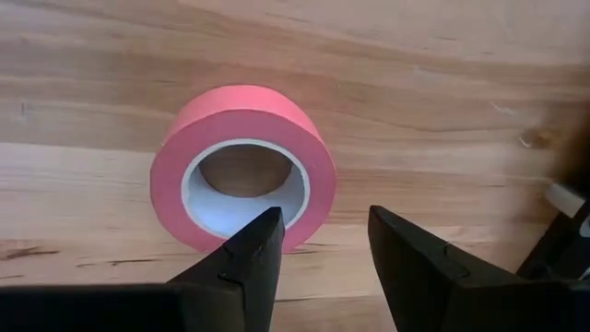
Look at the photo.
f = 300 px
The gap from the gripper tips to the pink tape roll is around 4 cm.
